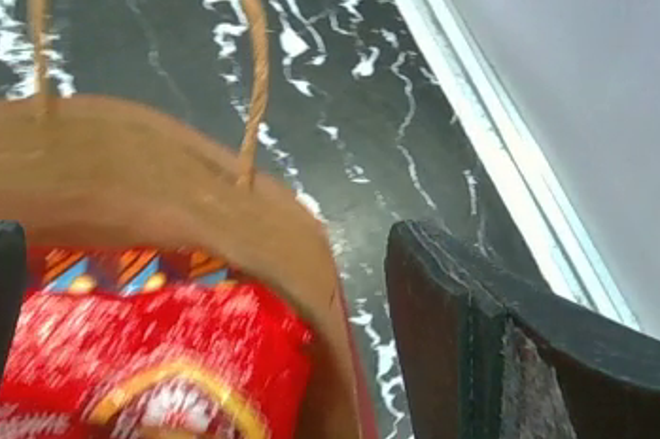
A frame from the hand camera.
<question>left or right of the gripper, the large red snack bag at [142, 428]?</question>
<answer>left</answer>
